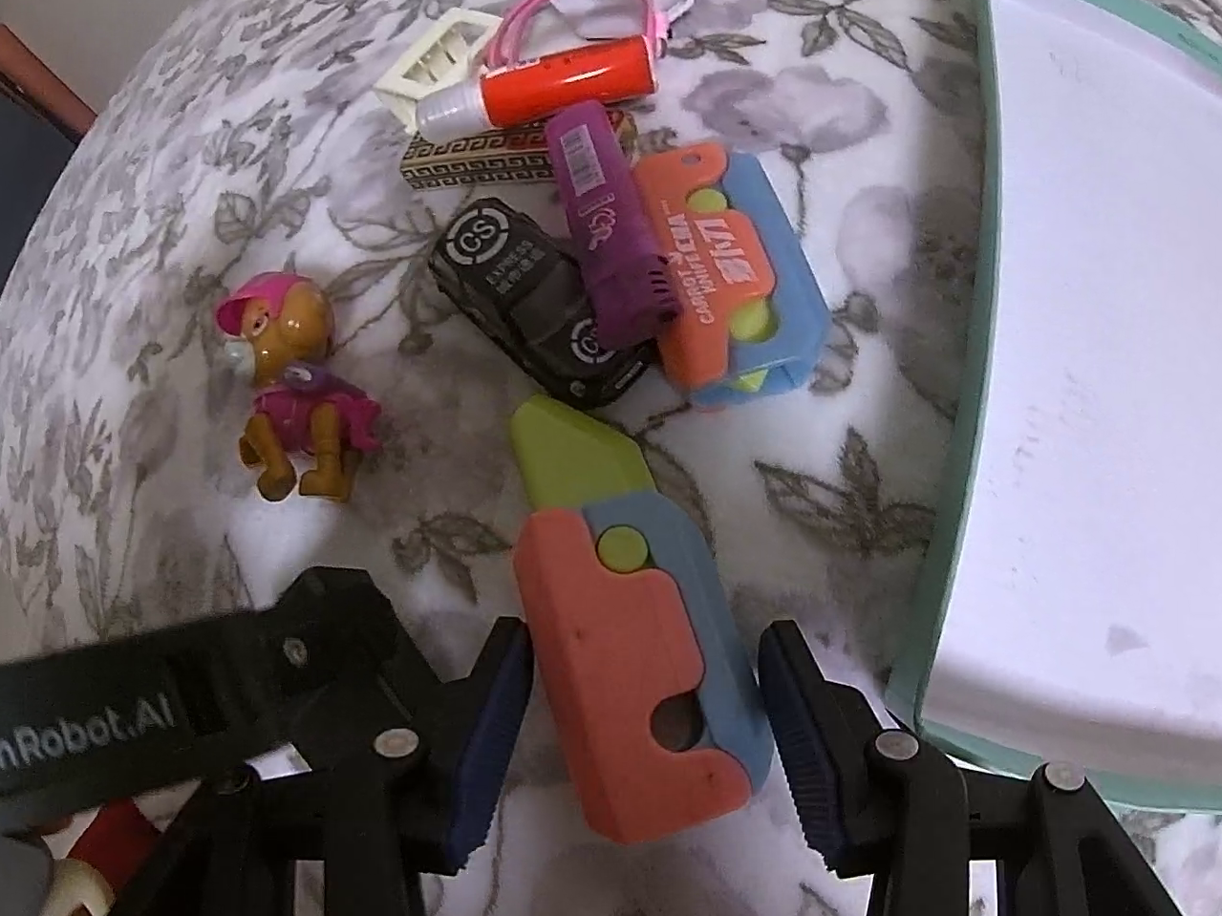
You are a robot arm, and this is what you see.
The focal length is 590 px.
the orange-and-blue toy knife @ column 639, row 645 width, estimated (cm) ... 3.9
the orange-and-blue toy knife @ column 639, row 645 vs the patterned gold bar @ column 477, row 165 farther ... patterned gold bar
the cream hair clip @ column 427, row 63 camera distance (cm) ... 16.9
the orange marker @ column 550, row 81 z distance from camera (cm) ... 14.2
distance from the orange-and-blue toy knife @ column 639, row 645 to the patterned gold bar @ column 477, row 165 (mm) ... 155
